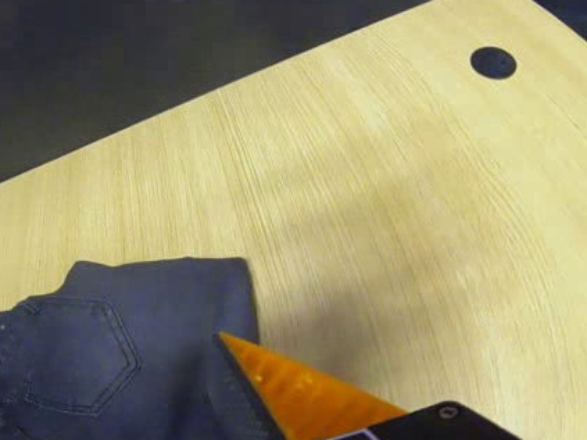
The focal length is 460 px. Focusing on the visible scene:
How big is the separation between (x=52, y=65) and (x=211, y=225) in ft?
0.879

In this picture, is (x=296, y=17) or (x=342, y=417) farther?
(x=296, y=17)

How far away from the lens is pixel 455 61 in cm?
47.6

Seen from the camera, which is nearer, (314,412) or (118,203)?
(314,412)

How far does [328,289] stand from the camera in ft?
1.246

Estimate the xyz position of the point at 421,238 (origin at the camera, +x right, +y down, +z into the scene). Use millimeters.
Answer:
(116, 20, 387)

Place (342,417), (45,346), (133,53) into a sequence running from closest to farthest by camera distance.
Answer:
(342,417), (45,346), (133,53)

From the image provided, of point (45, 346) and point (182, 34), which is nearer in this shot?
point (45, 346)

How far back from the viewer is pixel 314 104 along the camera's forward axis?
0.494 meters

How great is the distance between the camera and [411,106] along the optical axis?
0.462 meters

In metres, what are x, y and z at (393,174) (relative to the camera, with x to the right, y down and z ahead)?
(0.100, -0.045, 0.427)

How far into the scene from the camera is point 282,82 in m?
0.524

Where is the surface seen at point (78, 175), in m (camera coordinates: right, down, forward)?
(-0.273, -0.063, 0.517)

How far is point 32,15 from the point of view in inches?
13.28

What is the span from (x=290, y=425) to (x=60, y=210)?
0.484 metres

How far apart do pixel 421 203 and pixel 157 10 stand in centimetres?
33.6

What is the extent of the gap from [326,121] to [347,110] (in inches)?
1.11

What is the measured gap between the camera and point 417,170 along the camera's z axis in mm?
422

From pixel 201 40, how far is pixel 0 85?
9.66 inches

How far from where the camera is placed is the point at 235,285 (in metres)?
0.382

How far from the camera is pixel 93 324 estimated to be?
0.365 m

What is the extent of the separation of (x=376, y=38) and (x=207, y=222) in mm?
335

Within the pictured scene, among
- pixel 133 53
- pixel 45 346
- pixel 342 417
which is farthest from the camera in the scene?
pixel 133 53
